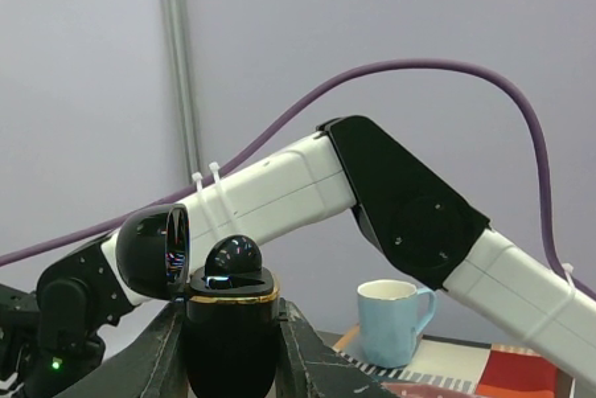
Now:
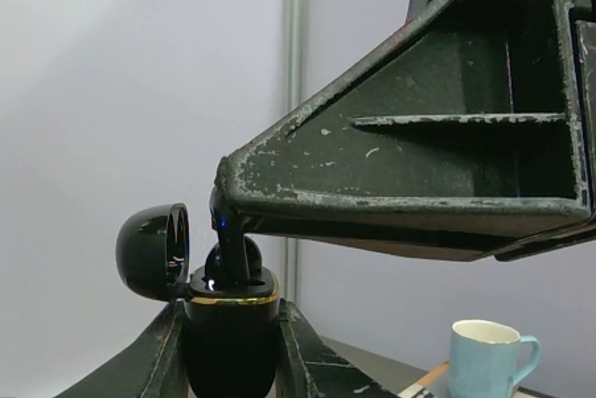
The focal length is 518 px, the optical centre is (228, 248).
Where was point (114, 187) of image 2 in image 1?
[13, 202]
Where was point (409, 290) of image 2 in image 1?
[316, 263]
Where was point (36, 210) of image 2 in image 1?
out of view
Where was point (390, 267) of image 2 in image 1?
[297, 244]
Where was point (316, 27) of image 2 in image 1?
[196, 21]
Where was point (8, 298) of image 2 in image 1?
out of view
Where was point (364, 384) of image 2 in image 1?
on the gripper
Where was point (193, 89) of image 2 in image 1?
[81, 94]
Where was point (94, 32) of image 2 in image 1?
out of view
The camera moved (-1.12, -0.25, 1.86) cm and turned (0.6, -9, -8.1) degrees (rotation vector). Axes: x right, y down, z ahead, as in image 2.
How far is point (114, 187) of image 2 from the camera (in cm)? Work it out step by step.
In image 1: (13, 202)
Lens distortion: small
Without the rotation = (13, 202) rotated by (-0.6, 9, 8.1) degrees = (111, 187)
Parallax in x = 111 - 114 = -3 px, too small to triangulate
Depth: about 79.1 cm
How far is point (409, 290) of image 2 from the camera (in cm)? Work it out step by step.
In image 1: (316, 263)
Lens distortion: small
Without the rotation = (316, 263) rotated by (-0.6, 9, 8.1) degrees = (399, 288)
Parallax in x = 399 - 409 = -10 px
Pixels from centre = 399 - 228 = 171 px
Depth = (focal length * move right - pixels from centre * move ahead) / parallax = (518 * (-1.12) - 171 * 1.86) / (-10) = (-580.16 - 318.06) / (-10) = -898.22 / (-10) = 89.8 cm
